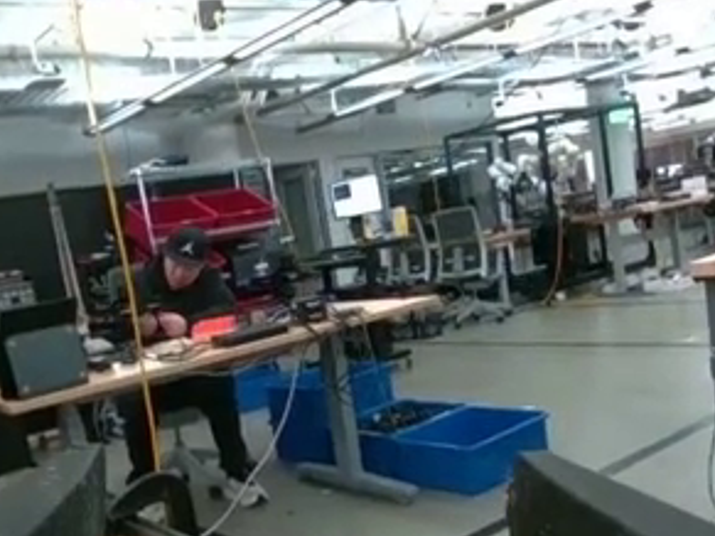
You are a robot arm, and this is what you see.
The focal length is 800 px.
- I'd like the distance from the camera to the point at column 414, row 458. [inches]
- ~122.3 in.
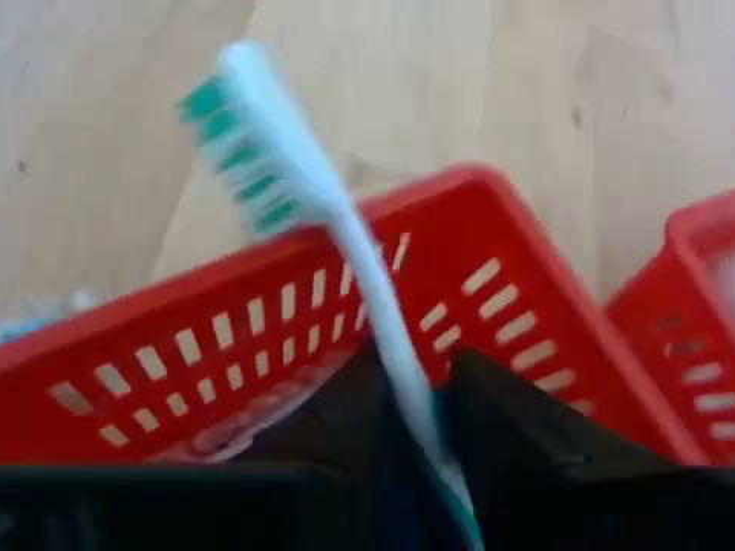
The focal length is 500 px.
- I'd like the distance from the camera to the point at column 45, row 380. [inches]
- ~3.1 in.
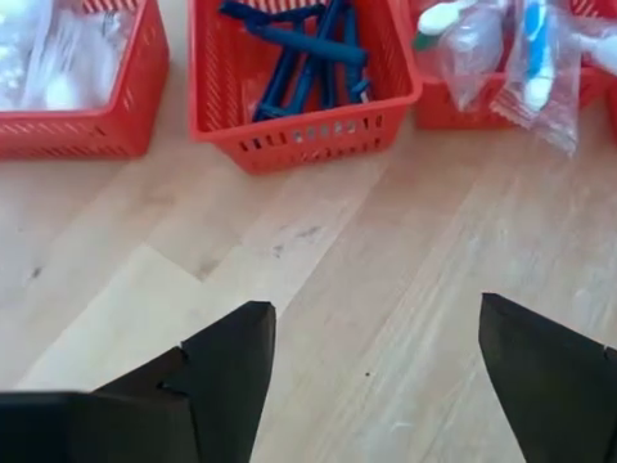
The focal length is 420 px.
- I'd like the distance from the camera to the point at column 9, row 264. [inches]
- ~10.0 in.
